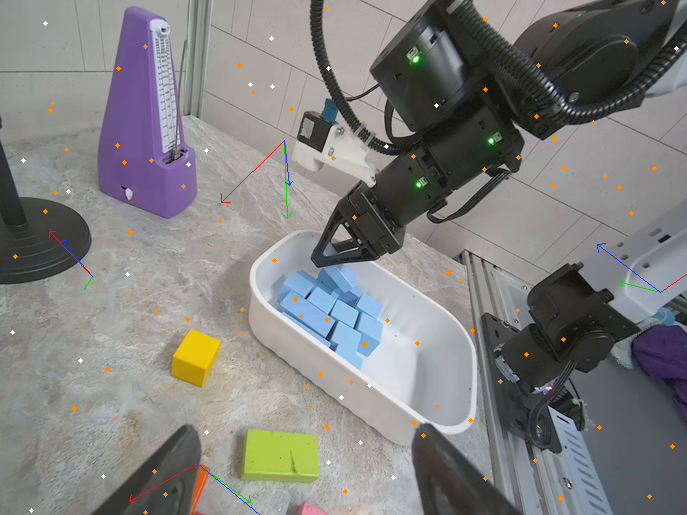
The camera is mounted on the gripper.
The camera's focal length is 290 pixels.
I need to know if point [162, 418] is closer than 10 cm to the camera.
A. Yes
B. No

B. No

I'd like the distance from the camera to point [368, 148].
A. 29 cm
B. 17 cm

A. 29 cm

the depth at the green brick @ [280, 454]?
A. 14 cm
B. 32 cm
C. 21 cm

C. 21 cm

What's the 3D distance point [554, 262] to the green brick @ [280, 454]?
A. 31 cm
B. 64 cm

B. 64 cm

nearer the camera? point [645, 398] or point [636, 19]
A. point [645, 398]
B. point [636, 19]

B. point [636, 19]

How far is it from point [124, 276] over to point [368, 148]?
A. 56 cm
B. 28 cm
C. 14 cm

B. 28 cm

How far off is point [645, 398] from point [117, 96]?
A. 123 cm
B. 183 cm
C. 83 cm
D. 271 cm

C. 83 cm

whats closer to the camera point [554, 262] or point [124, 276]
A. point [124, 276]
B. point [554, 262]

A. point [124, 276]

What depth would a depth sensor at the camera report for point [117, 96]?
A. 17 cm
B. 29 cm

B. 29 cm

